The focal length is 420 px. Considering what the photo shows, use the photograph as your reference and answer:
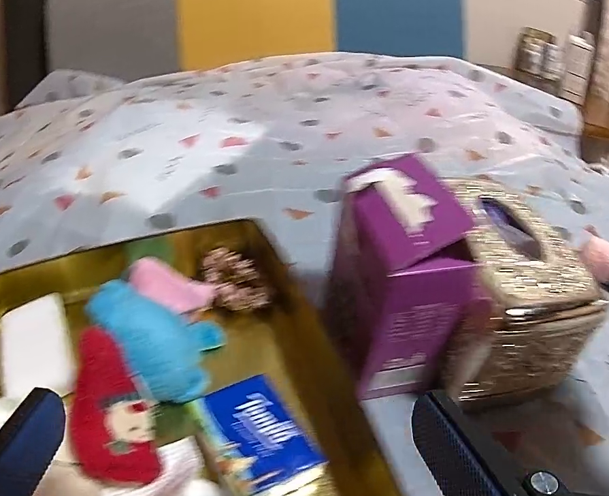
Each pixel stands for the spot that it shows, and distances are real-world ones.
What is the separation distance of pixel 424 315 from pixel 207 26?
3.087 ft

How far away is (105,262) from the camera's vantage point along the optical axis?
33.3 centimetres

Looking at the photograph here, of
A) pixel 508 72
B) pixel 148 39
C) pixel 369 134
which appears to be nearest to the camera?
pixel 369 134

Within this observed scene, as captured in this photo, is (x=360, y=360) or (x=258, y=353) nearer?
(x=360, y=360)

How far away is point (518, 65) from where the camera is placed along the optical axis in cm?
131.5

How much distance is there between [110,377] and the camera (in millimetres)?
201

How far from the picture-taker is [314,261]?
0.405 metres

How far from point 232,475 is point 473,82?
0.935 m

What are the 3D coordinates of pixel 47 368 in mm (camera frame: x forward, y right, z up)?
(249, -182, -87)

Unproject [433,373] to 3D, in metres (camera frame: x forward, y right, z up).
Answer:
(0.281, 0.094, -0.087)

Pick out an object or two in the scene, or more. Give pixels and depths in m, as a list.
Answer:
- gold tray (364,434): 0.211 m
- purple box (405,281): 0.217 m
- gold tissue box (519,296): 0.230 m
- blue tissue pack (265,431): 0.221 m
- hair scrunchie (234,268): 0.358 m
- red plush doll (112,418): 0.202 m

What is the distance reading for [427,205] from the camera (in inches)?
9.29

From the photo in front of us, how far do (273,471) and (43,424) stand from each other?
15.2cm

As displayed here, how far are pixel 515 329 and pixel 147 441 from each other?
22.5 centimetres

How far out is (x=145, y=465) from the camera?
0.197 m

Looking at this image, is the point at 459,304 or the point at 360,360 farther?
the point at 360,360

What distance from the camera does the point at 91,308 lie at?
0.746ft

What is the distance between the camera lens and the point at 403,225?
231 mm
